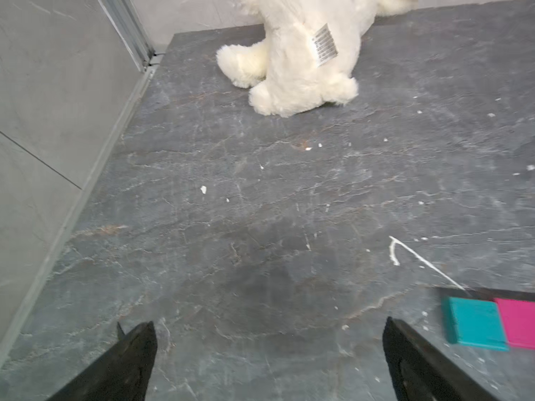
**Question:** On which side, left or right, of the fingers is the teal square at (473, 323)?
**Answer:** Right.

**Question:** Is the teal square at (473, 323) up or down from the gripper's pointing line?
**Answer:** Down.

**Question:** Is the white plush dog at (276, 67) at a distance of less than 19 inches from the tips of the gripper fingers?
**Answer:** Yes.

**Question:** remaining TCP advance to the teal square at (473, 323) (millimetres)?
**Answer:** ~51 millimetres.

